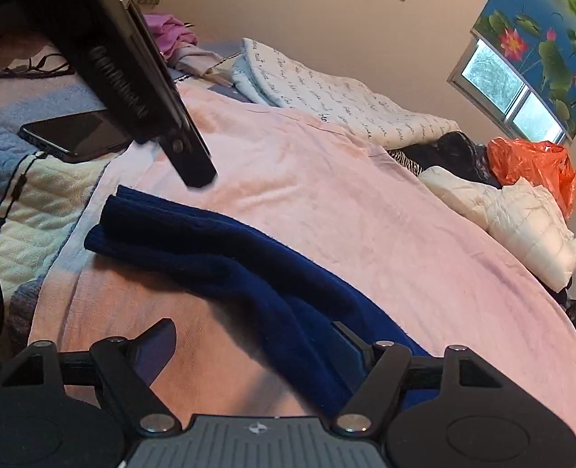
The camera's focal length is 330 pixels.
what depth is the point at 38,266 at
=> about 17.8 cm
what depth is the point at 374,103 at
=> about 108.9 cm
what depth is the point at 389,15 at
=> about 167.3 cm
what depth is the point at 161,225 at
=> about 17.7 cm
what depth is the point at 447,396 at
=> about 6.3 cm
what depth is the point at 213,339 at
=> about 15.9 cm
